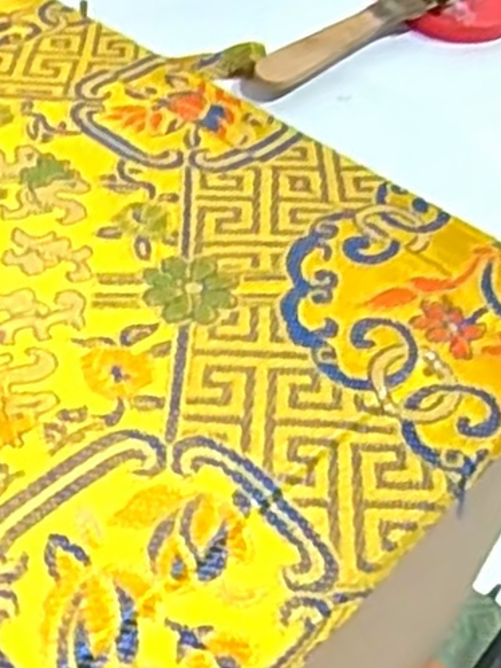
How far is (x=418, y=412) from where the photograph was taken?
0.14m

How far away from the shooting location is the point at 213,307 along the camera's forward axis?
5.66 inches

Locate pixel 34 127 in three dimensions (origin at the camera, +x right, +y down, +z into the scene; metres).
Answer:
(-0.041, -0.039, 0.173)

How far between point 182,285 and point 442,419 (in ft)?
0.14

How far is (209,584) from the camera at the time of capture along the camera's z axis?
11.3 centimetres

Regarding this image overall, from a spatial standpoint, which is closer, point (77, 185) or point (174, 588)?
point (174, 588)

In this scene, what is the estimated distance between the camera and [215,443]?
0.409ft

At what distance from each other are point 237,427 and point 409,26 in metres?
0.36

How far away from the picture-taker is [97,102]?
0.18 metres

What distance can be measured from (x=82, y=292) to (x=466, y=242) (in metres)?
0.07

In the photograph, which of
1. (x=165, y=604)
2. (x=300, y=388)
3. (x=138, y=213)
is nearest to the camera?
(x=165, y=604)

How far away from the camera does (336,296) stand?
0.15m

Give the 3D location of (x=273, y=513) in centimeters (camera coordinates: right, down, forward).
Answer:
(0.3, 2.3, 12.0)

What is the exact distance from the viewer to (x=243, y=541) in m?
0.12

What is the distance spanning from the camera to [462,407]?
5.37 inches

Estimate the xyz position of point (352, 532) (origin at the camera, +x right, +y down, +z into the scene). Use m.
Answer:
(0.013, 0.025, 0.120)

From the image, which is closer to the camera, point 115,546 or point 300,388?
point 115,546

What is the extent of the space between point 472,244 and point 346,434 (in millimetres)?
51

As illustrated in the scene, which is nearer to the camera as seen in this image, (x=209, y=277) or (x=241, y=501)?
(x=241, y=501)

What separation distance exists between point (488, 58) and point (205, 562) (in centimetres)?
38.4

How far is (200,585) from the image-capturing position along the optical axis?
0.11 meters

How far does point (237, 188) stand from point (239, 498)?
0.216 ft

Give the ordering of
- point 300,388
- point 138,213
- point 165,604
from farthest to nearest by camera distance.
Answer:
point 138,213 > point 300,388 > point 165,604
